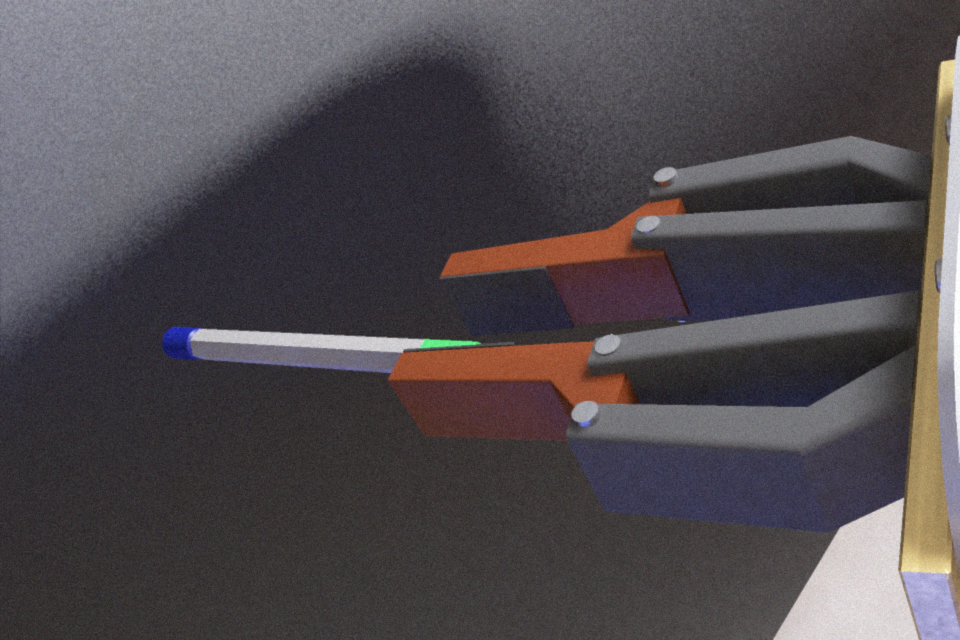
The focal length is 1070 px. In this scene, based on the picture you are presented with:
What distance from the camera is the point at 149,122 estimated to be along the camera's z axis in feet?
0.865

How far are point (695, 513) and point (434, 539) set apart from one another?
353 millimetres

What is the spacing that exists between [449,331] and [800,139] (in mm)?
224

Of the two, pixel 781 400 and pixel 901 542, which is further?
pixel 781 400

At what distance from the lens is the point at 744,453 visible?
15.6 centimetres

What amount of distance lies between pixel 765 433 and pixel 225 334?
0.141 metres

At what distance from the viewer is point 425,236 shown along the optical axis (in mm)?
367

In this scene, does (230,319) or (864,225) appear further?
(230,319)

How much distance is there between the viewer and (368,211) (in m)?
0.339

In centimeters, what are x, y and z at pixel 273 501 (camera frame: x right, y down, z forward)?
(-7.7, 6.8, 40.0)

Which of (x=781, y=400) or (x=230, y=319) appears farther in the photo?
(x=230, y=319)

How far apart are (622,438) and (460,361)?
4.4 cm

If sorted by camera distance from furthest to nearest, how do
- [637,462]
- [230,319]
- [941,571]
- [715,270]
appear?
[230,319] → [715,270] → [637,462] → [941,571]

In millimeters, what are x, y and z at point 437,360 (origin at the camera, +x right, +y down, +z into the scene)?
(-8, 8, 203)

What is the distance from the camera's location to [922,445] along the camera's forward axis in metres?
0.143

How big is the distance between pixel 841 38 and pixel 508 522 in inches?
11.38

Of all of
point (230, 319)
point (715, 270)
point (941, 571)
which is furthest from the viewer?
point (230, 319)

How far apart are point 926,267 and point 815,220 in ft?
0.074

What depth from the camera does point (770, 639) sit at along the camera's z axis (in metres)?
1.338

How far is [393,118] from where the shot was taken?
32.2 centimetres

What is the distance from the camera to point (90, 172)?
0.855 ft

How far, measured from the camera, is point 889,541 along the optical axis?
5.795 ft

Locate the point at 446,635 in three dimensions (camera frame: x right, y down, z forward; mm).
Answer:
(-19, 176, 596)
